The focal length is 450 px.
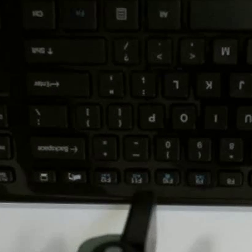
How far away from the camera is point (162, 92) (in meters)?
0.263

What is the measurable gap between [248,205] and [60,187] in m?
0.117

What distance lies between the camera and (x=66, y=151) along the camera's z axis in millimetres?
279

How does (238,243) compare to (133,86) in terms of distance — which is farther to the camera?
(238,243)

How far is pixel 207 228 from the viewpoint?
29.2 cm

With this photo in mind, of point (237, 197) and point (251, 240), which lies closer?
point (237, 197)

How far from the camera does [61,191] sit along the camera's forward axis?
28.5 cm

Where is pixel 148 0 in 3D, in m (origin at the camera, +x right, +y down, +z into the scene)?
(0.013, -0.070, 0.256)

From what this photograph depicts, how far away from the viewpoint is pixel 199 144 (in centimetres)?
26.3

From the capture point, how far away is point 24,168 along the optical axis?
287 millimetres

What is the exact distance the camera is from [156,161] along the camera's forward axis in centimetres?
27.2

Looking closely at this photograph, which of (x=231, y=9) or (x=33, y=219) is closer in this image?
(x=231, y=9)

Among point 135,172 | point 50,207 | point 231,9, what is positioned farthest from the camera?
point 50,207

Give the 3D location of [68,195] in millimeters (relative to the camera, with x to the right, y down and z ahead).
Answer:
(-35, 43, 284)

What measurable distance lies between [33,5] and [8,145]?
0.083m

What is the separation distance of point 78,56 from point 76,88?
0.060ft

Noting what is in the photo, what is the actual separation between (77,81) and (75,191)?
6.8 centimetres

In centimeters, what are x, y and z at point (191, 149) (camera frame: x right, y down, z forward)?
(3.9, 1.4, 26.4)

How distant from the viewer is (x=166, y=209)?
0.965ft

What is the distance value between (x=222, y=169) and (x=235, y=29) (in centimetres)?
8.2

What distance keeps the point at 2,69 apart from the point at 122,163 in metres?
0.089

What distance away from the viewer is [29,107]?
27.8cm

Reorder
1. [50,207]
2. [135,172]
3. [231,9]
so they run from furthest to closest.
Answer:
1. [50,207]
2. [135,172]
3. [231,9]
